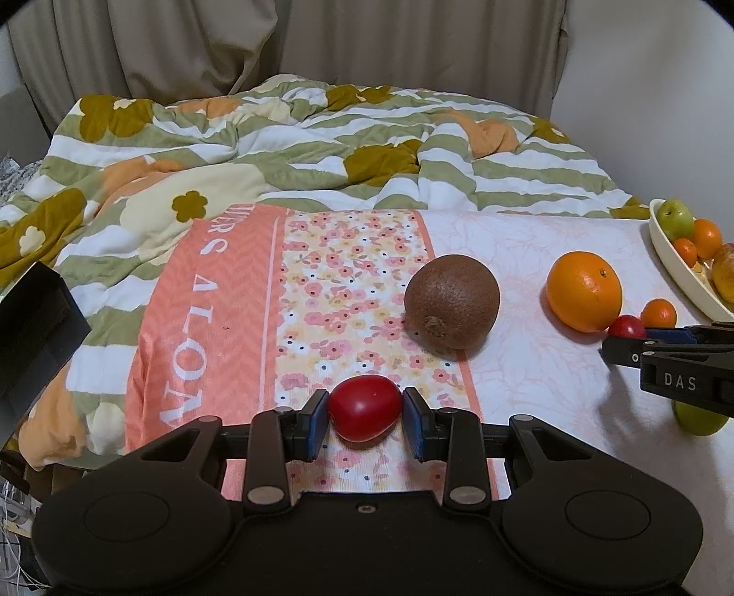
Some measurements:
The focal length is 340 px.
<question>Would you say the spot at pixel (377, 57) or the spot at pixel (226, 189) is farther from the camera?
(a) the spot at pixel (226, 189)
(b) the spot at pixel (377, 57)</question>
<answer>b</answer>
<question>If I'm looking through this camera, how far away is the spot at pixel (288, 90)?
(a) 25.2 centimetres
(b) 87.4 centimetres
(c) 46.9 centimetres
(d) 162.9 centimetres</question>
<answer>b</answer>
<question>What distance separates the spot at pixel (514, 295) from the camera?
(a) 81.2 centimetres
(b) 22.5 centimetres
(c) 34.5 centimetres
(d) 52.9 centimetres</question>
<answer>b</answer>
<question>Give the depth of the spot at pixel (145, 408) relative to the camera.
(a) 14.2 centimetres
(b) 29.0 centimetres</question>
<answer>a</answer>
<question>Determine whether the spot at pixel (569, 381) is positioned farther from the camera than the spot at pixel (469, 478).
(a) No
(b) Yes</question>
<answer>b</answer>
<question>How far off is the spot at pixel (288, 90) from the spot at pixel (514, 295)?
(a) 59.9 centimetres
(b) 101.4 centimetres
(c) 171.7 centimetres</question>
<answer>b</answer>
